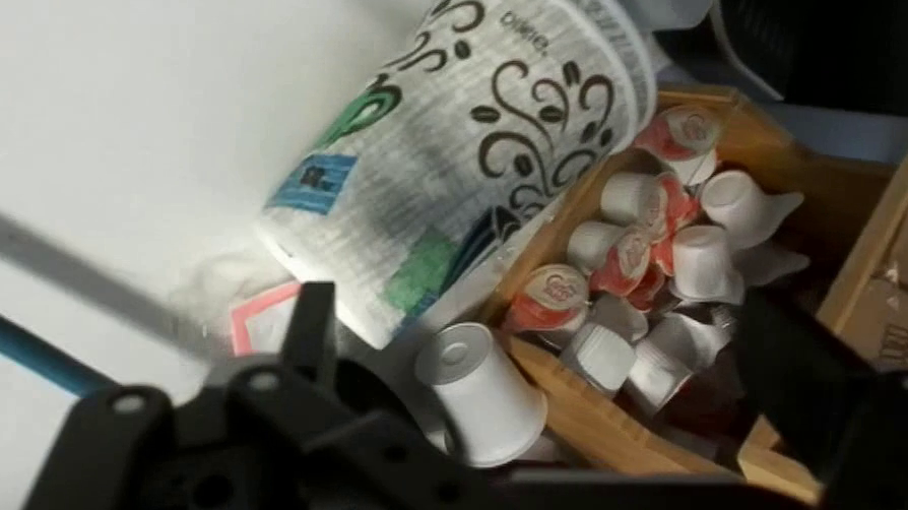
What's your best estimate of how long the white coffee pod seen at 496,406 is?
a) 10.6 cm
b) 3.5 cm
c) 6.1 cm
c
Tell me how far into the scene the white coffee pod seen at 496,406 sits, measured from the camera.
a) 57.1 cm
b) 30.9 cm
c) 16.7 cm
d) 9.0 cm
b
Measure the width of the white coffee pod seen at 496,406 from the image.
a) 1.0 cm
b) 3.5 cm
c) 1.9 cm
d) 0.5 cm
b
